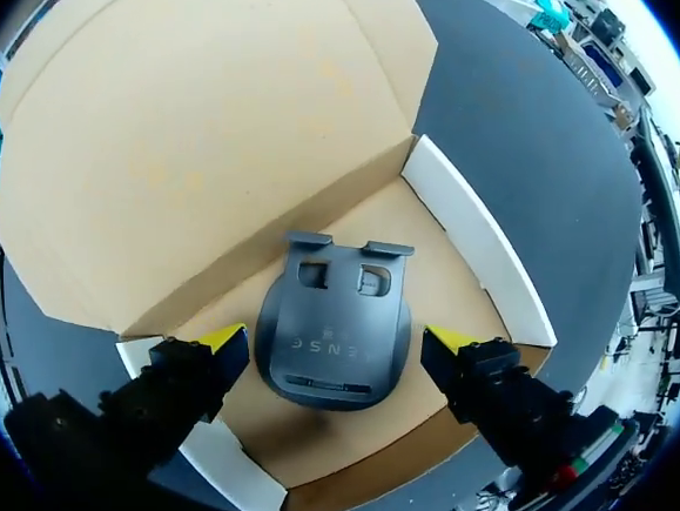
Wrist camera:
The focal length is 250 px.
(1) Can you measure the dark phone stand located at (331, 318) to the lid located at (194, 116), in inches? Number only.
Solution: 3.9
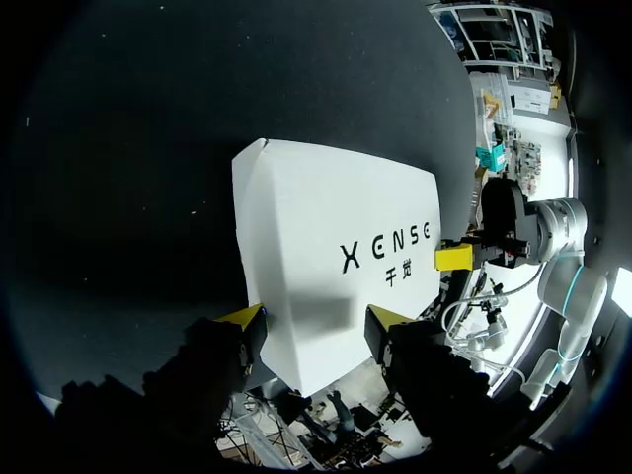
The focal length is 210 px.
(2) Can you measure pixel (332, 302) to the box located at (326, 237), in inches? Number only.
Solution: 1.6
